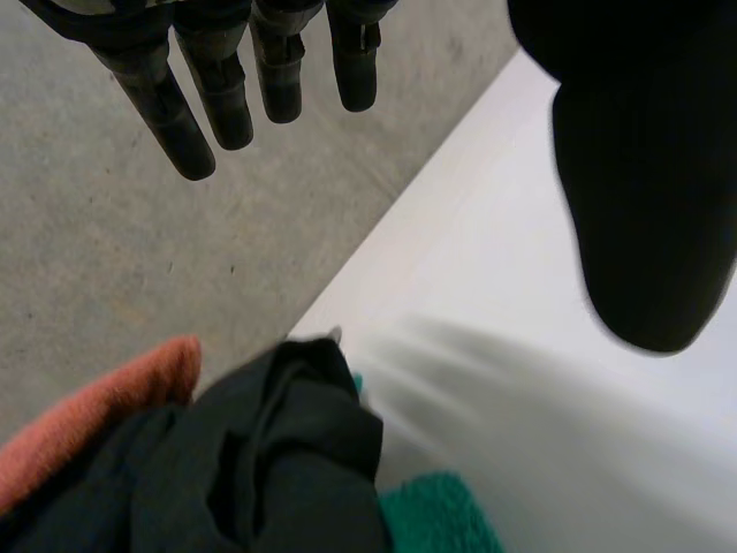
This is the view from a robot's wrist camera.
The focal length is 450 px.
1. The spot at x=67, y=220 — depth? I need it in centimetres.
44.8 cm
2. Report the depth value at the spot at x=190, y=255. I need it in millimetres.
495 mm
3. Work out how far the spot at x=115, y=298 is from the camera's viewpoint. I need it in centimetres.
46.9 cm
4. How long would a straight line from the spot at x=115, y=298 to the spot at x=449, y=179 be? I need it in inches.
15.0 in
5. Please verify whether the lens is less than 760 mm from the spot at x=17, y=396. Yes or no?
yes
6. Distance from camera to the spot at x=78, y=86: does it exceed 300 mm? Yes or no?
yes
